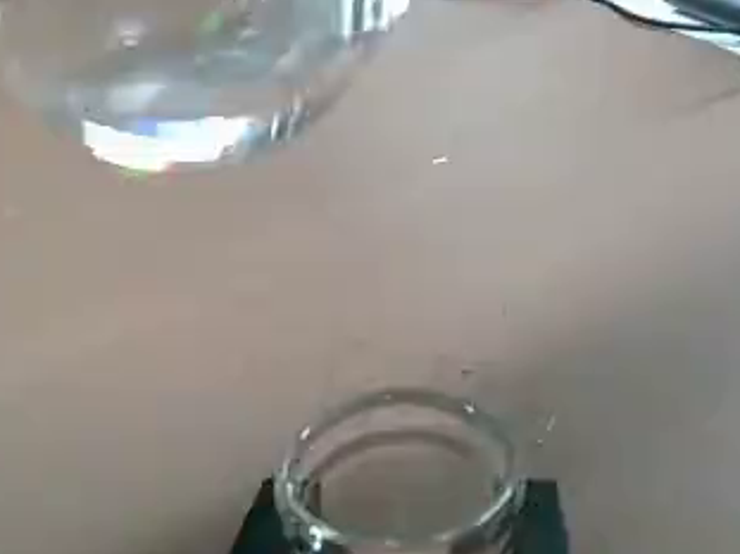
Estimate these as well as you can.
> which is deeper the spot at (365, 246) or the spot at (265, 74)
the spot at (365, 246)
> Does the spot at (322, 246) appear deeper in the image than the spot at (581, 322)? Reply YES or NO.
YES
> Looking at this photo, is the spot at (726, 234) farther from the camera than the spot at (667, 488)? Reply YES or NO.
YES
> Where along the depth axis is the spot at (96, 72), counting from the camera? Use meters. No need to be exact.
0.25 metres
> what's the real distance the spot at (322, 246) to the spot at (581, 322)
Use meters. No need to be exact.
0.16 metres
